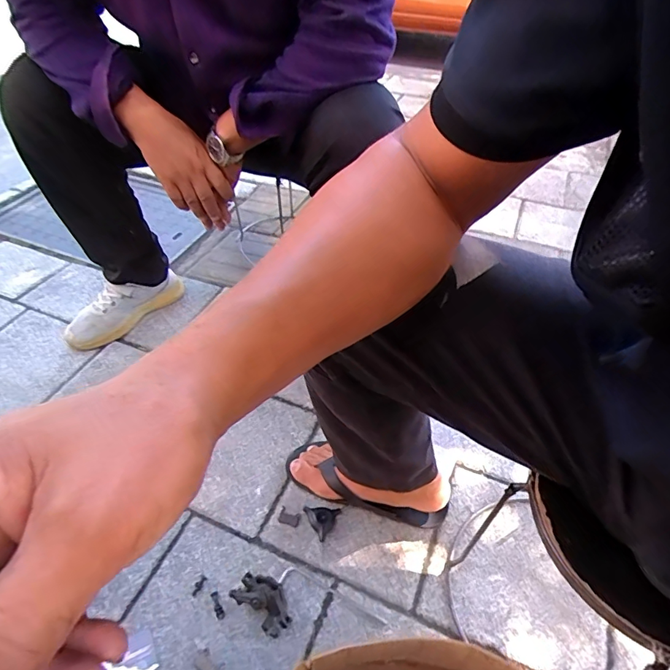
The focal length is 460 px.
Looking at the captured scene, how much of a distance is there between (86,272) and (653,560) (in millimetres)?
1207

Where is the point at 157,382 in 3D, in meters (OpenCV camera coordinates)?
(-0.071, 0.019, 0.186)

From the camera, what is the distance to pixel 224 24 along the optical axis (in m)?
0.612

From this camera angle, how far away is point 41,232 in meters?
1.246

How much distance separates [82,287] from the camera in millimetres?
1102

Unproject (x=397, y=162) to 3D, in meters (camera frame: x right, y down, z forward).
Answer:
(0.040, -0.112, 0.299)

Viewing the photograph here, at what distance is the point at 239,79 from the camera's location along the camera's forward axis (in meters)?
0.627

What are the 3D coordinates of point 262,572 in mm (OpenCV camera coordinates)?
(-106, 348, 678)

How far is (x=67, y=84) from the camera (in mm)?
638

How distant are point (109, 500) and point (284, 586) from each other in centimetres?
60.1

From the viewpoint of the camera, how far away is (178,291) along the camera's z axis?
42.24 inches

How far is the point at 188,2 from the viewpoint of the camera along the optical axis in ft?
1.925

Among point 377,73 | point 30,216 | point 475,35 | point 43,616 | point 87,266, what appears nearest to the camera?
point 43,616

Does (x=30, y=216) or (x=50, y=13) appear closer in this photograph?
(x=50, y=13)

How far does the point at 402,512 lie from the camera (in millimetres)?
692

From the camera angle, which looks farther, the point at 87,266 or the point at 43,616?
the point at 87,266

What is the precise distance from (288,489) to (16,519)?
0.642 m

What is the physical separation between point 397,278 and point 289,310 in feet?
0.279

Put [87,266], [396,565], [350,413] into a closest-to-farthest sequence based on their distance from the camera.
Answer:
[350,413]
[396,565]
[87,266]

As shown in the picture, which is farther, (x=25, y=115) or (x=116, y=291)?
(x=116, y=291)

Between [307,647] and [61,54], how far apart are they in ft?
2.850

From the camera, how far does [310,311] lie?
254 mm

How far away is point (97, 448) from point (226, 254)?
43.92 inches
